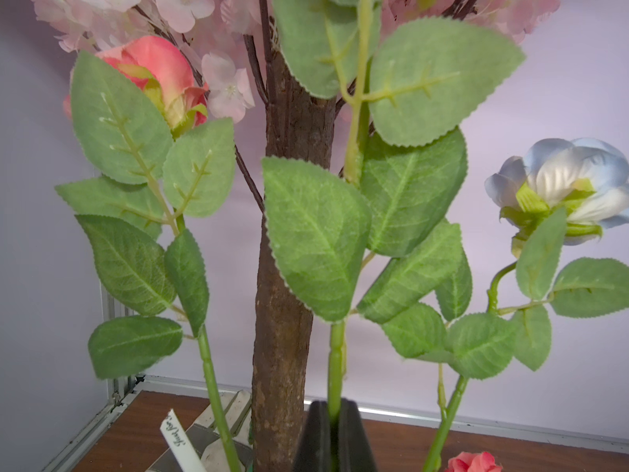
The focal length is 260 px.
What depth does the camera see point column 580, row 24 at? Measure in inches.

I'd estimate 14.8 inches.

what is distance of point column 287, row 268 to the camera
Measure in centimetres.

It's 7.7 centimetres away.

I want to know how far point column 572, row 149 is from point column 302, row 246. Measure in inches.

8.1 inches or so.

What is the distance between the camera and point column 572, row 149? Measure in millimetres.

Point column 572, row 149 sits about 169 millimetres away.

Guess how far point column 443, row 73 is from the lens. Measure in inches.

2.9 inches from the camera.

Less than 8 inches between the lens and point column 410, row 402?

no

